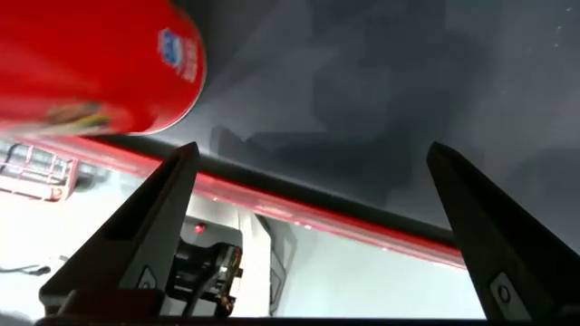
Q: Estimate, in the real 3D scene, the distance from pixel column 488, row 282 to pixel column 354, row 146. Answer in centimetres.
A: Approx. 8.5 centimetres.
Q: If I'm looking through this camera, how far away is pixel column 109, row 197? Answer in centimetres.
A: Approx. 110.7 centimetres.
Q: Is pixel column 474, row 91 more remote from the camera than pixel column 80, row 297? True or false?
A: True.
